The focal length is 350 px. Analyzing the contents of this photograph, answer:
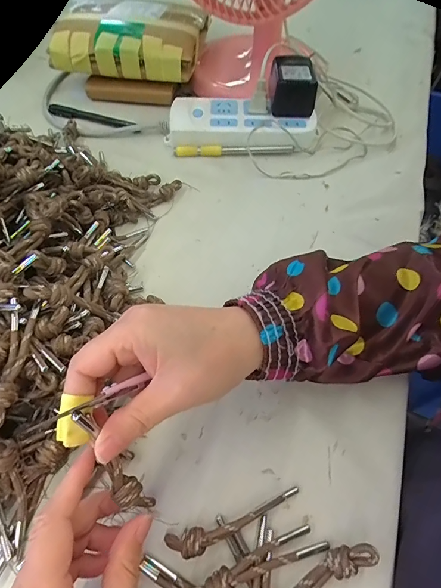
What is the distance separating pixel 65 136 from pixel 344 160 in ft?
1.161

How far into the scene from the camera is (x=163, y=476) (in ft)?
0.829

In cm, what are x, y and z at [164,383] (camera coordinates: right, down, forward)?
(-3.0, 4.8, 18.8)

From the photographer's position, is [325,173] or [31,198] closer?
[31,198]

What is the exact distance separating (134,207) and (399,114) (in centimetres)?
57.0

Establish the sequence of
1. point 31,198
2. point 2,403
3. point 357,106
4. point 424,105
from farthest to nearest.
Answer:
point 424,105 → point 357,106 → point 31,198 → point 2,403

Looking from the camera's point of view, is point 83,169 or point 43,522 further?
point 83,169

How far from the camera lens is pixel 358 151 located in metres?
0.438

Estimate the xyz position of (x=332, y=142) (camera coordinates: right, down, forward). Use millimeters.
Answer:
(143, -193, 444)

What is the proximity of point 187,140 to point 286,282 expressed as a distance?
0.288m

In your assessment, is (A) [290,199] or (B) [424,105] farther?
(B) [424,105]

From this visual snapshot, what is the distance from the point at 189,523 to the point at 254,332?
0.475 ft

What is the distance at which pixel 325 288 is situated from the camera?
0.688 ft

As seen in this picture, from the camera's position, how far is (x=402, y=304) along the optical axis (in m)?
0.244

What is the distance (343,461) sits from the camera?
25.5 cm

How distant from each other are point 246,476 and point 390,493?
100mm

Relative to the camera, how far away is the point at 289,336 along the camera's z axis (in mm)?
206

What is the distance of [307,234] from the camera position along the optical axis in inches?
14.80

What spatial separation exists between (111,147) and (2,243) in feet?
0.741

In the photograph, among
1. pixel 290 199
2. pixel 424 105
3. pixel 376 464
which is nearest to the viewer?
pixel 376 464

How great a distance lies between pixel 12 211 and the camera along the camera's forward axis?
31.0 centimetres

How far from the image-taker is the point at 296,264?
238mm

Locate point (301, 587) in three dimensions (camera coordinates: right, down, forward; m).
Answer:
(0.049, 0.179, 0.212)
